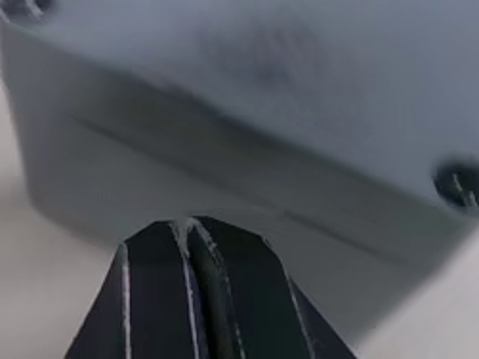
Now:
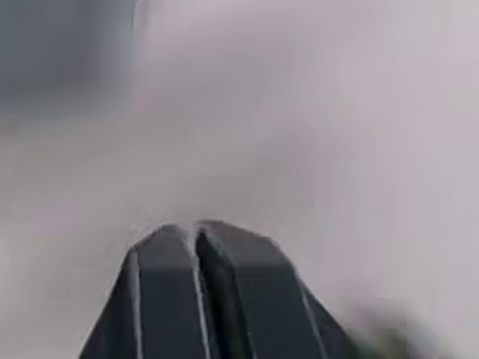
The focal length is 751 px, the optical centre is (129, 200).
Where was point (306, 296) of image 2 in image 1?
on the gripper
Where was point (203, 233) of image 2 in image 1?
on the gripper
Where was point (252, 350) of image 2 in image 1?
on the gripper
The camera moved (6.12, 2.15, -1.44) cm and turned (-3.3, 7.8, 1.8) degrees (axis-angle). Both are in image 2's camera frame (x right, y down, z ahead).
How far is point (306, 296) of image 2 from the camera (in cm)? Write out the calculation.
Same point in image 1: it moves with the camera, so can't triangulate
Depth by eye ≈ 7.5 cm
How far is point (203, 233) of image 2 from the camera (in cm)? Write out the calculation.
Same point in image 1: it moves with the camera, so can't triangulate
Depth by eye ≈ 8.8 cm
